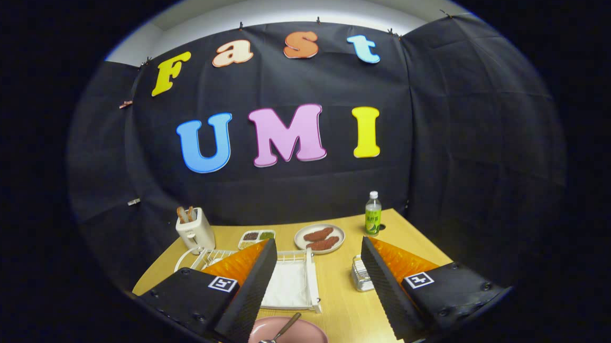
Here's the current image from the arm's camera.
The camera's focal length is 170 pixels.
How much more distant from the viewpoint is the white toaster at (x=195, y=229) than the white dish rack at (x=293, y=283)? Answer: by 0.111 m
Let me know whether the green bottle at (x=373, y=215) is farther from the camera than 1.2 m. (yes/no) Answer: No
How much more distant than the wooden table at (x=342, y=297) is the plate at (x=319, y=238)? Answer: 0.308 m, approximately.
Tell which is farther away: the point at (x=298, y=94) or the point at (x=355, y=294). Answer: I'd go with the point at (x=298, y=94).
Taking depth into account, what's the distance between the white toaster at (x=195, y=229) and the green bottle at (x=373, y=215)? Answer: Somewhere around 0.656 m.
